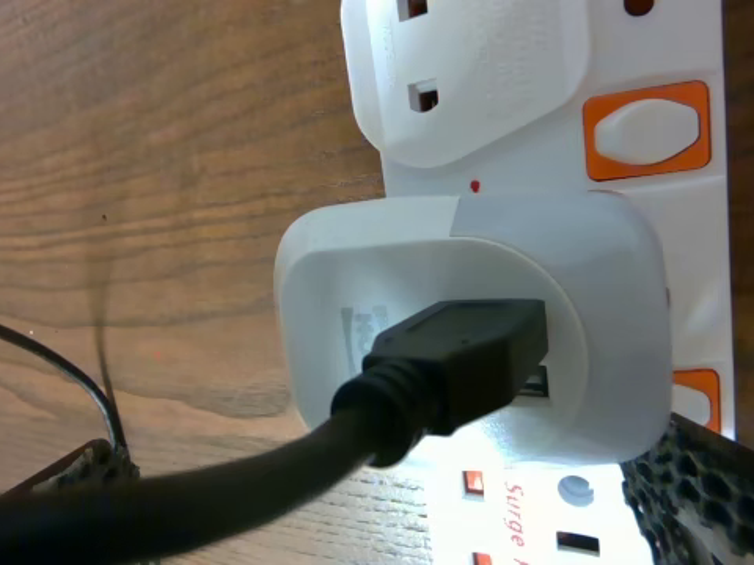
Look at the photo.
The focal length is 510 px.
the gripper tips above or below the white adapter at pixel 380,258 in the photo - Below.
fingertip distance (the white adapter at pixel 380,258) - 4 centimetres.
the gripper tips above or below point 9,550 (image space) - Above.
